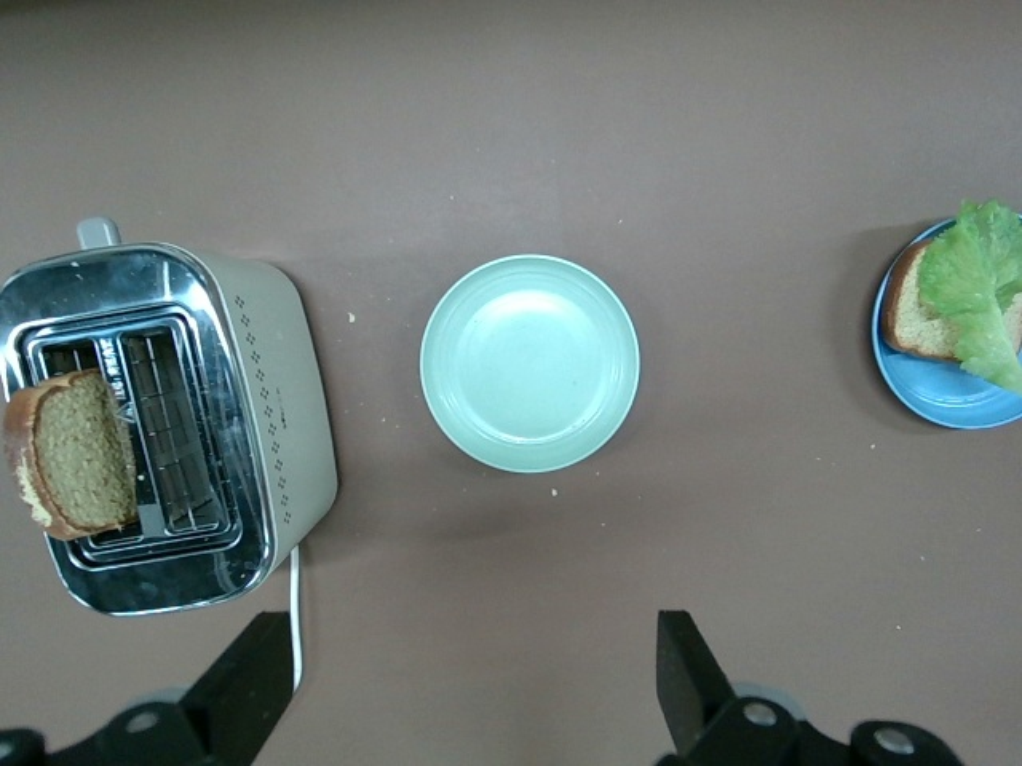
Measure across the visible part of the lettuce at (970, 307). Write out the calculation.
True size ≈ 14.8 cm
Opposite edges: (970, 201), (970, 372)
Size in pixels = 372 − 201 = 171 px
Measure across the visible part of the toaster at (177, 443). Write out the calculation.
True size ≈ 24.7 cm
Opposite edges: (127, 244), (217, 602)
Size in pixels = √((217 − 127)² + (602 − 244)²) = 369 px
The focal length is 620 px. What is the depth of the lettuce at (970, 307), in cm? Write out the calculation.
Depth = focal length × true size ÷ size in pixels = 620 × 14.8 ÷ 171 = 53.7 cm
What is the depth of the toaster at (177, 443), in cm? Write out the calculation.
Depth = focal length × true size ÷ size in pixels = 620 × 24.7 ÷ 369 = 41.5 cm
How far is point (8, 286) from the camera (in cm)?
39.2
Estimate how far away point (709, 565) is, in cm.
61.3
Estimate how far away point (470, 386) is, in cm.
58.1
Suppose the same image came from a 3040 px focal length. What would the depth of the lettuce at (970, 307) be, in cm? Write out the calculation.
Depth = focal length × true size ÷ size in pixels = 3040 × 14.8 ÷ 171 = 263.1 cm
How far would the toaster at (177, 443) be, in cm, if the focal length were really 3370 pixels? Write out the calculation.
Depth = focal length × true size ÷ size in pixels = 3370 × 24.7 ÷ 369 = 225.6 cm
